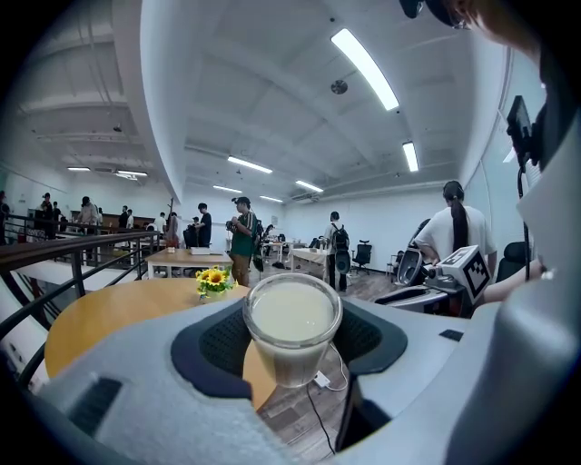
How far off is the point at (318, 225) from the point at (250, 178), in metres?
3.707
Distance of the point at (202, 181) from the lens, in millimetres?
5299
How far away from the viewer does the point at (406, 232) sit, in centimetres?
362.3
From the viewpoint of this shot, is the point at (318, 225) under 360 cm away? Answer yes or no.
no
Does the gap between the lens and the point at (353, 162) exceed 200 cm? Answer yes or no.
yes
